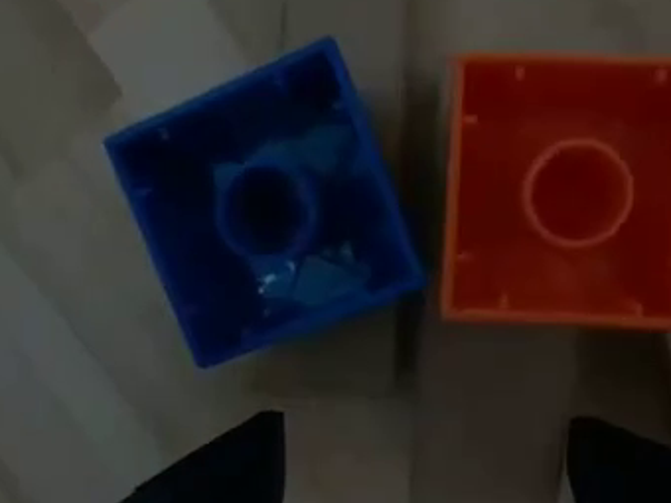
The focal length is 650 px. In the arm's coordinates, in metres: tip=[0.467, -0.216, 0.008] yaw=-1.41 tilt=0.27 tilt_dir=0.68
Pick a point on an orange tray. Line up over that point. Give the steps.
Orange tray: at (589, 135)
Where the gripper would land: (437, 434)
Offset right in the picture ≈ 0.020 m
Offset up in the picture ≈ 0.046 m
Picture right, in the arm's axes = (cos(yaw), sin(yaw)) = (cos(-1.41), sin(-1.41)) = (0.160, -0.987)
Picture up, in the arm's axes = (-sin(yaw), cos(yaw)) = (0.987, 0.160)
Move = offset right · picture right + offset up · picture up = 0.020 · (0.160, -0.987) + 0.046 · (0.987, 0.160) = (0.049, -0.012) m
New position = tip + move = (0.467, -0.216) + (0.049, -0.012) = (0.516, -0.228) m
Length of the move = √(0.049² + (-0.012)²) = 0.050 m
Lined up already (within 0.02 m)? 0.050 ≥ 0.02, so no
